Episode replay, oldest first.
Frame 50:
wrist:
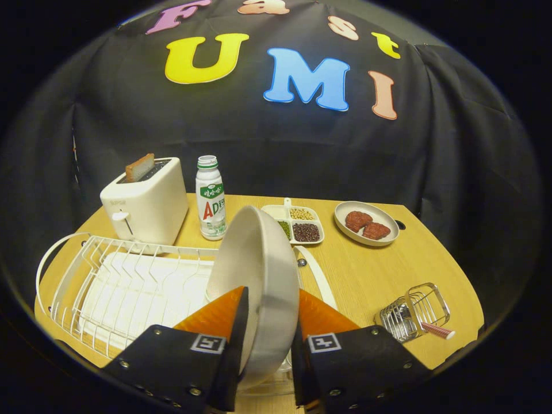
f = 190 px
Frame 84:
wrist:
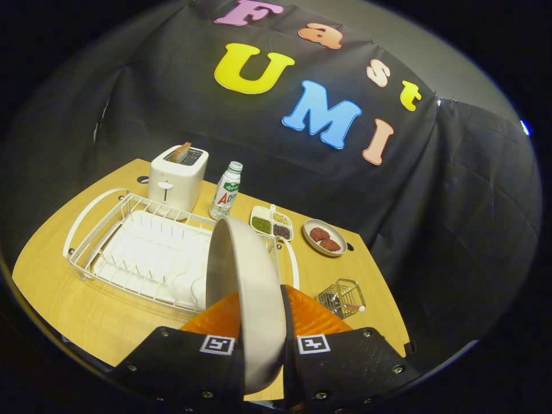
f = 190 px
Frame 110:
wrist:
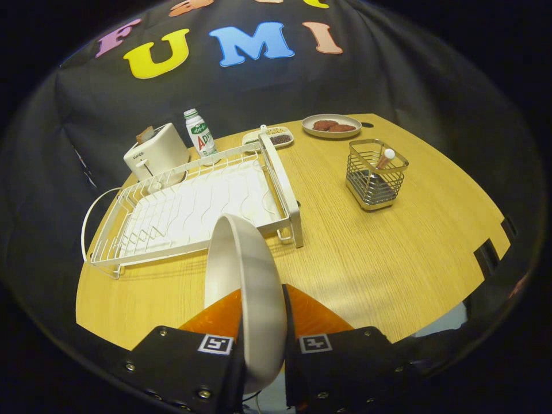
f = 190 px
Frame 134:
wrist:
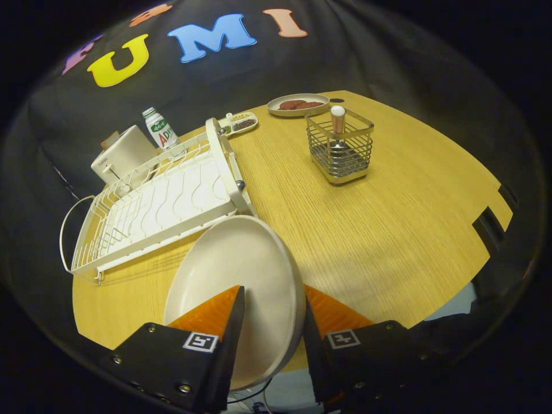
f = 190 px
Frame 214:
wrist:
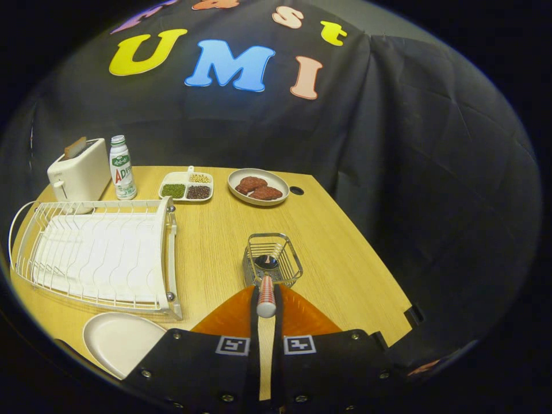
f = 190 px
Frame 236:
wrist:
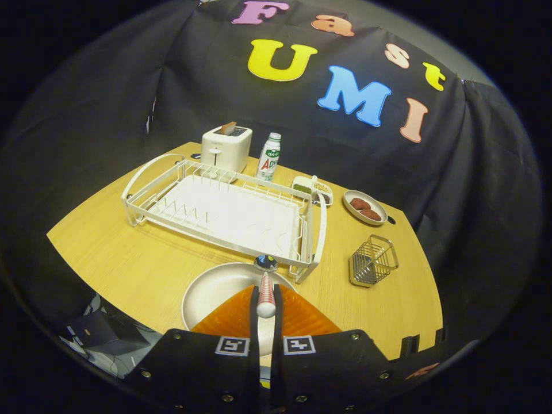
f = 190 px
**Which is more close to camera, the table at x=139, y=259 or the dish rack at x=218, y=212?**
the table

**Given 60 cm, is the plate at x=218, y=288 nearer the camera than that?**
yes

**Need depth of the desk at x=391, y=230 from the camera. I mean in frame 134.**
about 19.4 cm

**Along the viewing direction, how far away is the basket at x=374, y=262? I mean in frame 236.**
about 32.6 cm

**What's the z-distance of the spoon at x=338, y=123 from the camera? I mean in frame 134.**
about 16.5 cm

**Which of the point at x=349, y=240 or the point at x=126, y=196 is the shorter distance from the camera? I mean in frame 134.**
the point at x=349, y=240

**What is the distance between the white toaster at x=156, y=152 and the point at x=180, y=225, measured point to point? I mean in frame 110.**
about 22.2 cm

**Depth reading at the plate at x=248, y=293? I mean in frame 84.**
about 8.8 cm

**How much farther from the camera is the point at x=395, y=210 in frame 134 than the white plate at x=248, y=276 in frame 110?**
11.7 cm

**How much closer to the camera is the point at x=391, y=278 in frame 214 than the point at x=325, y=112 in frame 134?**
9.4 cm

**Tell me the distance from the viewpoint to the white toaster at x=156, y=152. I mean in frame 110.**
about 37.3 cm

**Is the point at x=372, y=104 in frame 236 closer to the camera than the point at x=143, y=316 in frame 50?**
no

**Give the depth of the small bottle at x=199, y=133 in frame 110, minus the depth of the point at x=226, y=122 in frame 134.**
-13.7 cm

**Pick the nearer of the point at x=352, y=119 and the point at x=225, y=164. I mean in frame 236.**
the point at x=225, y=164

